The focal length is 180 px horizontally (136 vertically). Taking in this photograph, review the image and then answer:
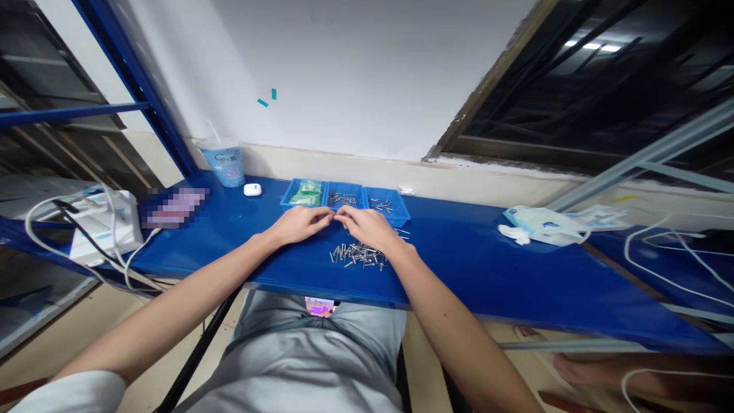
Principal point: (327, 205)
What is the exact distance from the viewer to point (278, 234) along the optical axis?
31.0 cm

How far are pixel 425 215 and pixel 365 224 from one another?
1.141 ft

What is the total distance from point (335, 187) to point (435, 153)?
294 mm

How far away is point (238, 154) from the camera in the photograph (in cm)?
44.3

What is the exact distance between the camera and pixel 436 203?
1.843 ft

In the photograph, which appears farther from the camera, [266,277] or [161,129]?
[161,129]

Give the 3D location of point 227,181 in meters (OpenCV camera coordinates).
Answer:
(-0.265, -0.083, 0.480)

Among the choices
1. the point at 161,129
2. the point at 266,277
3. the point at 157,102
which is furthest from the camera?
the point at 161,129

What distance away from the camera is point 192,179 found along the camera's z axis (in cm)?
56.8

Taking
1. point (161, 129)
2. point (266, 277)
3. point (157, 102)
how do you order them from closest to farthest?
point (266, 277) → point (157, 102) → point (161, 129)

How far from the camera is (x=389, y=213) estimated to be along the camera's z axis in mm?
463

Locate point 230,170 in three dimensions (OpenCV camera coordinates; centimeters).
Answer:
(-24.6, -11.7, 45.6)

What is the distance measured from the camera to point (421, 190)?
568 mm

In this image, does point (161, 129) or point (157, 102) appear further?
point (161, 129)

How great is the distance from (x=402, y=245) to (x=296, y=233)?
0.605ft

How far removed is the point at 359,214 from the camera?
12.71 inches

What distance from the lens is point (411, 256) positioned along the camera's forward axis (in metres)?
0.30

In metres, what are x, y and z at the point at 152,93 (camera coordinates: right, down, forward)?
(-0.381, -0.323, 0.394)

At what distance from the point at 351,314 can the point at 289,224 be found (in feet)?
1.28

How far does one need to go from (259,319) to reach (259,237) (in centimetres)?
29.7

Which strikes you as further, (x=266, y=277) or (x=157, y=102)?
(x=157, y=102)

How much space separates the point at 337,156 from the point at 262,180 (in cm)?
27.0

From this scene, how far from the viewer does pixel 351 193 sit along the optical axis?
0.52 meters
